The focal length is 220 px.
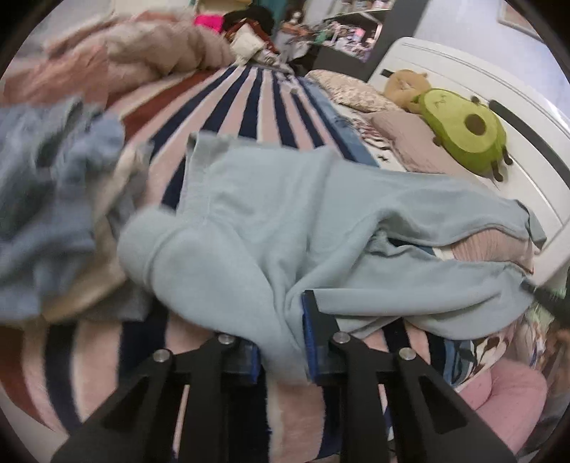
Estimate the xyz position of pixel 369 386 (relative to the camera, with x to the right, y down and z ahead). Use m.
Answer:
(0.026, 0.045, 0.052)

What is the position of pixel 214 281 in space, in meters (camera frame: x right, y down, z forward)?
(-0.033, 0.020, 0.099)

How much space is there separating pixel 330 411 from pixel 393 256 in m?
0.175

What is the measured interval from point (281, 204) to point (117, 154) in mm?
167

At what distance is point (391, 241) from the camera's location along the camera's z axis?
0.779 ft

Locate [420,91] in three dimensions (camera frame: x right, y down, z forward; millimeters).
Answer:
(630, -686, 685)

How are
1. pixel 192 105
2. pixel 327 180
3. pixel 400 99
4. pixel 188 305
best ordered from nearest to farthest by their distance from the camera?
pixel 188 305 → pixel 327 180 → pixel 192 105 → pixel 400 99

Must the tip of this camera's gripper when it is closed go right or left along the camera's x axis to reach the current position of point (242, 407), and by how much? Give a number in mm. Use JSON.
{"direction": "left", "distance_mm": 26}

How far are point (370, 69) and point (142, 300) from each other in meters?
1.667

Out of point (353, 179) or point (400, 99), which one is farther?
point (400, 99)

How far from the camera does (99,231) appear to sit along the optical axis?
0.333ft

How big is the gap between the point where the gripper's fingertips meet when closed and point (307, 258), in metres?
0.058

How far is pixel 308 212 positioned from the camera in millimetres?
208

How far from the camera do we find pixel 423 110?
556mm

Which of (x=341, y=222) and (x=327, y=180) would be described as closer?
(x=341, y=222)

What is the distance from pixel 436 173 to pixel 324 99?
56.6 cm

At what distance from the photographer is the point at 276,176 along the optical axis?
0.252m

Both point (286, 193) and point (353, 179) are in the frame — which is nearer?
point (286, 193)

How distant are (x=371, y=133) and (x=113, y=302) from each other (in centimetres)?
69.8

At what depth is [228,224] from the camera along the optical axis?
0.611ft

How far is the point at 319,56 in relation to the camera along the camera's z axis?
1006 millimetres

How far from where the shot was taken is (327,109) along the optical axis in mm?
615

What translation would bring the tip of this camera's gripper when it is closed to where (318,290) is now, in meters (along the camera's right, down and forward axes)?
(0.025, 0.000, 0.019)

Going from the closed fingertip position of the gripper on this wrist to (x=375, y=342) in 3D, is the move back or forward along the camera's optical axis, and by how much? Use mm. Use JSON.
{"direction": "forward", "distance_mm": 25}

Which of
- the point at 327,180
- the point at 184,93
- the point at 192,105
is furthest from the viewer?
the point at 184,93

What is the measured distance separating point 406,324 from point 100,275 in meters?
0.249

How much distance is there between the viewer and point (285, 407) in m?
0.112
